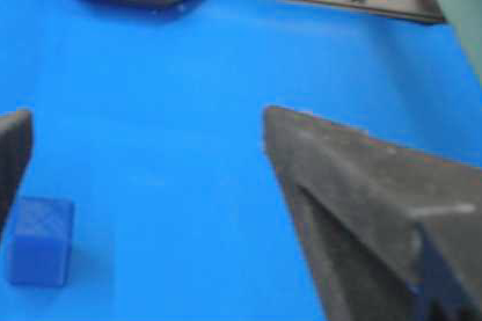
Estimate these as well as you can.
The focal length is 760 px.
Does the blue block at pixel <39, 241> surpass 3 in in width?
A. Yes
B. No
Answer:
B
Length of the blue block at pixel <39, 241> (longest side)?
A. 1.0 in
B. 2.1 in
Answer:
B
